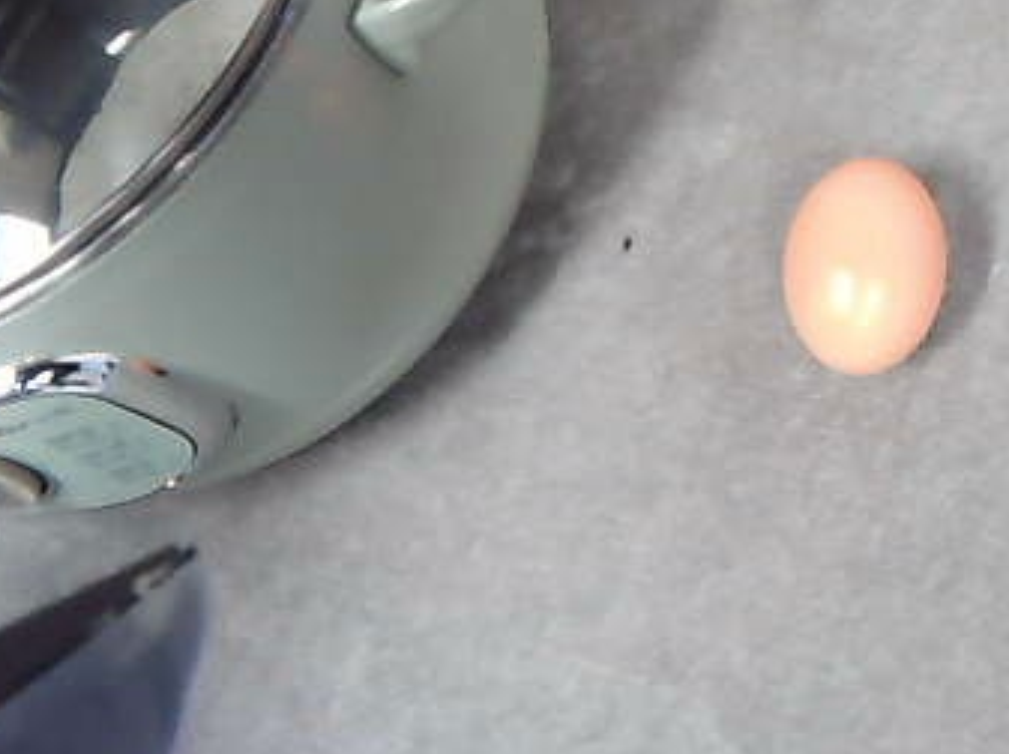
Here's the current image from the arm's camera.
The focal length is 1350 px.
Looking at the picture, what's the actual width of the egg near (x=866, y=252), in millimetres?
42 millimetres
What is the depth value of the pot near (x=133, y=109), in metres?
0.443 metres
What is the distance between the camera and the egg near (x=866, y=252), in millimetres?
344 millimetres
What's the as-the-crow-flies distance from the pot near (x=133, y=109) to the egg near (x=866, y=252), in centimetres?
25.4 centimetres
